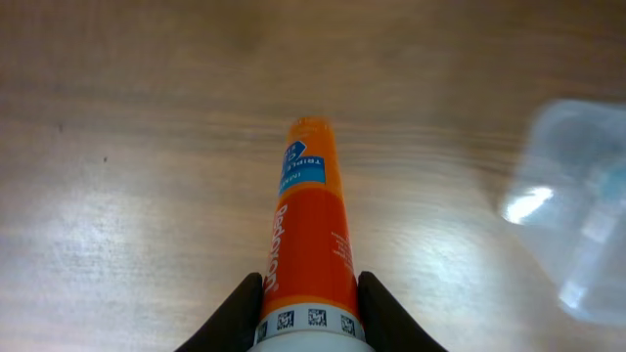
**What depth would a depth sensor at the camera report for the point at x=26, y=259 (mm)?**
300

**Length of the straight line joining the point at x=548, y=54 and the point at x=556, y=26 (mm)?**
18

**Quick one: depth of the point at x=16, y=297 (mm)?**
318

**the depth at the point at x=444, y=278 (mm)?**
316

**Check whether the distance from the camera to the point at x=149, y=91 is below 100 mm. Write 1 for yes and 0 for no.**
0

